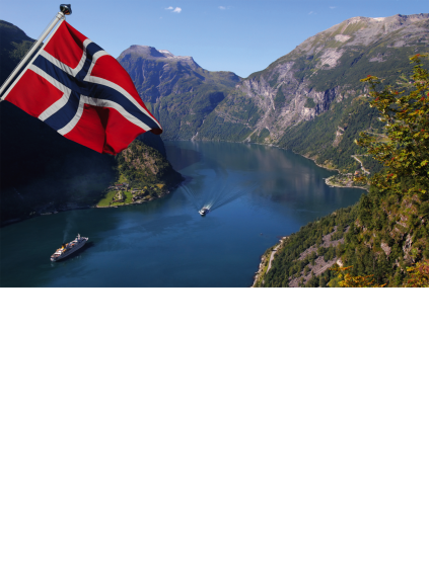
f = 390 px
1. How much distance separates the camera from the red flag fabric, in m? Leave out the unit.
3.42
